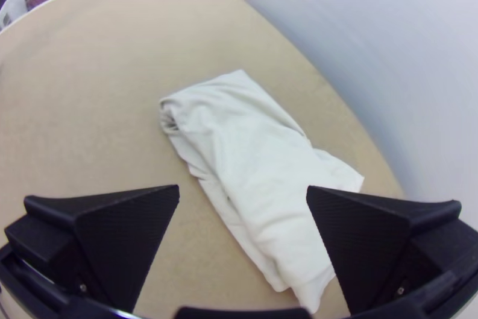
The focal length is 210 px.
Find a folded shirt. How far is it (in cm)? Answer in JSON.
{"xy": [249, 163], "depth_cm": 22.0}
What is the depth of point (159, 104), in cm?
25.9
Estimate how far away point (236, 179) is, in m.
0.211
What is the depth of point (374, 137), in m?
0.406
